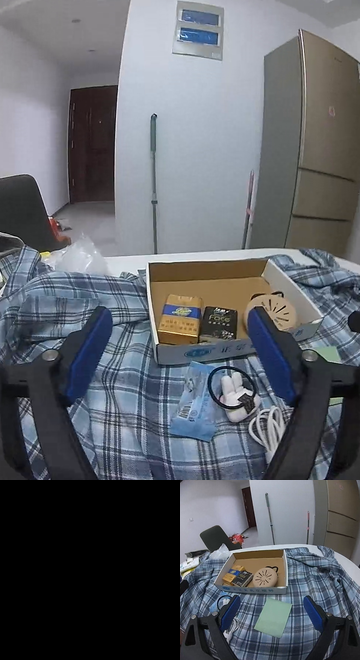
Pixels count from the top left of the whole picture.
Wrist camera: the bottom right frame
deeper of the plaid shirt at <320, 577> and the green cloth at <273, 617> = plaid shirt
3D dist the green cloth at <273, 617> to the plaid shirt at <320, 577> (mm) = 210
pixel <209, 512> z distance from camera (mm) = 1353
